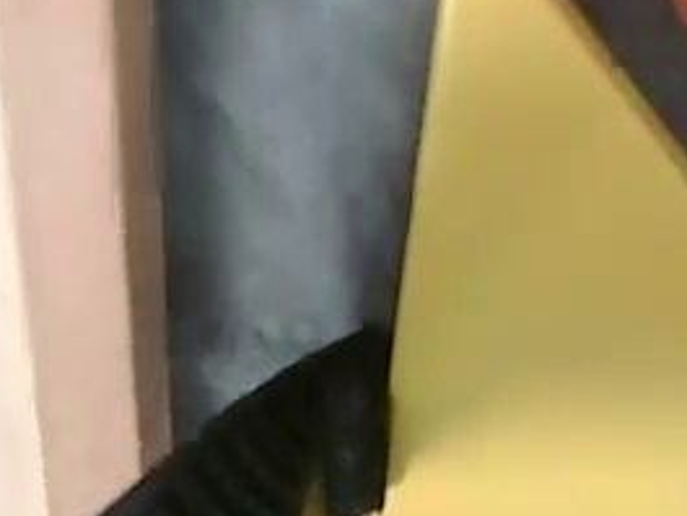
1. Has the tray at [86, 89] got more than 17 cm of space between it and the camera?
Nope
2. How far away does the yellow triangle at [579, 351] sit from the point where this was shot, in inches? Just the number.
4.3
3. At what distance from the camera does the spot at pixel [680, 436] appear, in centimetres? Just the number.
11.2
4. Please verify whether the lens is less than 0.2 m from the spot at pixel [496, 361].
Yep
